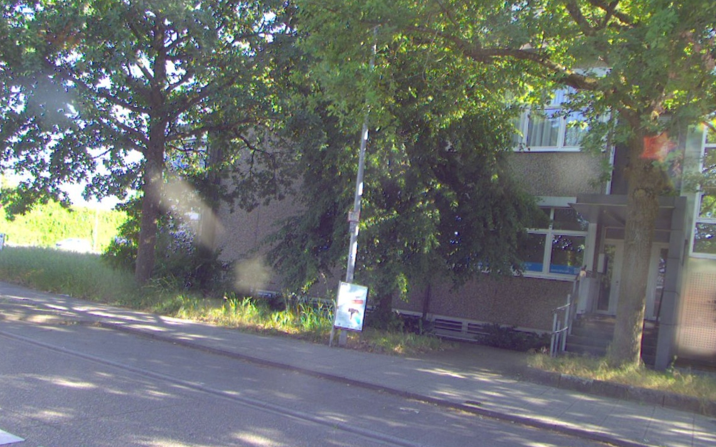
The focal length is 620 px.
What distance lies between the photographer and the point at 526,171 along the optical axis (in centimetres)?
1980

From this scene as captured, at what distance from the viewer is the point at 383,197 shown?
1436 centimetres

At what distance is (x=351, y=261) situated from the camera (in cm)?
1414

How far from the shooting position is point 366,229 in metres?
13.8

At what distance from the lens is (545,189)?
1947cm

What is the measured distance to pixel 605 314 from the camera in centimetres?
1878

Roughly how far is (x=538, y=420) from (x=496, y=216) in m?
7.78

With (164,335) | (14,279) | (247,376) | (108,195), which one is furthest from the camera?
(108,195)

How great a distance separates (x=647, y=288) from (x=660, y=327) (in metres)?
6.00

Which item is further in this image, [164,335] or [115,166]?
[115,166]

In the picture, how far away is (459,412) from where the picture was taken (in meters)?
8.03

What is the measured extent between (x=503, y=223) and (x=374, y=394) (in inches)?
296

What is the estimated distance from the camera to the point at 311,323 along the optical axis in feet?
41.9

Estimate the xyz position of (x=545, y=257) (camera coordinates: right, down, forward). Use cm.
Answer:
(574, 105, 1934)

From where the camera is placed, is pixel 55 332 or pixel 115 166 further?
pixel 115 166

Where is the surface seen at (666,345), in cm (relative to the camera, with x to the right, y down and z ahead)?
(701, 269, 1428)

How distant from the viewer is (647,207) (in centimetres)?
1069

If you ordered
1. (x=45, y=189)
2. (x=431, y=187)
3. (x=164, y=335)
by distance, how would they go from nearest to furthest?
1. (x=164, y=335)
2. (x=431, y=187)
3. (x=45, y=189)

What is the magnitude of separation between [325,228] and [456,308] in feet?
23.5

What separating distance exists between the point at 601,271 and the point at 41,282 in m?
15.8

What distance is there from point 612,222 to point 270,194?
11255 mm

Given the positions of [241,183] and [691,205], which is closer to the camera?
[691,205]

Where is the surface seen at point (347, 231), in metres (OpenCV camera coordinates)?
(-0.24, 0.18, 14.24)
